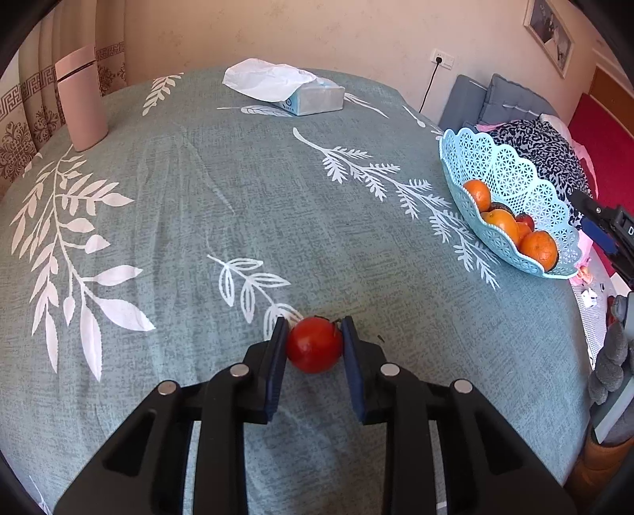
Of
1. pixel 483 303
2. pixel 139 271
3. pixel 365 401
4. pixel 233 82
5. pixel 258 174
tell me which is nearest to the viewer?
pixel 365 401

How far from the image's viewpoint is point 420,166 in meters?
0.268

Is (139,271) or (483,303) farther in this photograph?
(483,303)

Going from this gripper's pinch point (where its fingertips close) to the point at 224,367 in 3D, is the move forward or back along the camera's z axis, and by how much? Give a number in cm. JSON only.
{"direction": "back", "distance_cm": 1.8}

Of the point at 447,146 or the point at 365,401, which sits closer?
the point at 365,401

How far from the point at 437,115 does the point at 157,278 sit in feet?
5.531

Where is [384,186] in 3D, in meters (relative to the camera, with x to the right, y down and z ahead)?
(0.068, -0.073, 0.223)

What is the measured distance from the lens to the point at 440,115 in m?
1.209

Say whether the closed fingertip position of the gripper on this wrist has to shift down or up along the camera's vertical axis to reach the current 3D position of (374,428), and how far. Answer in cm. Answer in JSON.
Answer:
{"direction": "down", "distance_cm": 5.0}

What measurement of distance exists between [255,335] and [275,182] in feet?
0.432

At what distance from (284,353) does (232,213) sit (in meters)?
0.115

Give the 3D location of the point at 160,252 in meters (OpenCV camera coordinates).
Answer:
(-0.105, -0.007, 0.144)

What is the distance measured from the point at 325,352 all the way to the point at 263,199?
132 mm

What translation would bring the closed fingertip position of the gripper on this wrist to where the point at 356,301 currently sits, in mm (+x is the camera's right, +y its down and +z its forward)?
(26, -10, 17)

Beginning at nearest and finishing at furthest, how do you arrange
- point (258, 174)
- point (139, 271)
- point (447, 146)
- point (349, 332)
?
1. point (349, 332)
2. point (139, 271)
3. point (258, 174)
4. point (447, 146)

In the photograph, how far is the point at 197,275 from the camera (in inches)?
5.50

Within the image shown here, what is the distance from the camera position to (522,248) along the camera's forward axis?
0.169 m

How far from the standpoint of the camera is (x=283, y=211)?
0.183m

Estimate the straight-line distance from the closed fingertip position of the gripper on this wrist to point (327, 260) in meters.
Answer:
0.049

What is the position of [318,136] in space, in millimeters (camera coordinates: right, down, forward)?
(6, -148, 261)

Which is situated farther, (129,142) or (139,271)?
(129,142)

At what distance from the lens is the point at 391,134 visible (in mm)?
309

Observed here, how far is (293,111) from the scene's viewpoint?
288mm

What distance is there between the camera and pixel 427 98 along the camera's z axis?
1087 millimetres

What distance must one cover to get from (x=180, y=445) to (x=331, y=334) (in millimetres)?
78

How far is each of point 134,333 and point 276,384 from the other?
9.6 centimetres

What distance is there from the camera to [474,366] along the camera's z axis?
0.419 ft
